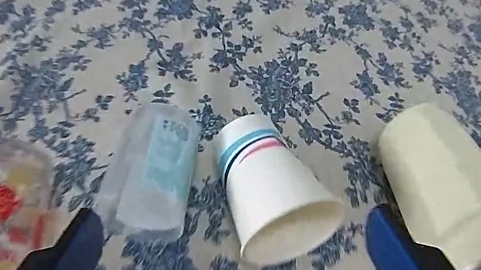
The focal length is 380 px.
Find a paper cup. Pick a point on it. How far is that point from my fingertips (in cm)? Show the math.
Where the fingertips would meet: pixel (234, 207), depth: about 13.1 cm
Paper cup: pixel (282, 208), depth: about 20.0 cm
Forward = object depth - fingertip depth = 20.0 - 13.1 = 6.9 cm
Right of the fingertips: about 2.6 cm
Down from the fingertips: about 2.0 cm
Straight-line distance = sqrt(forward^2 + right^2 + down^2) = sqrt(6.9^2 + 2.6^2 + 2.0^2) = 7.6 cm
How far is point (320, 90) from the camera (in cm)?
36.8
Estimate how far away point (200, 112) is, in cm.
32.9
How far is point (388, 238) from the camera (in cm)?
9.8
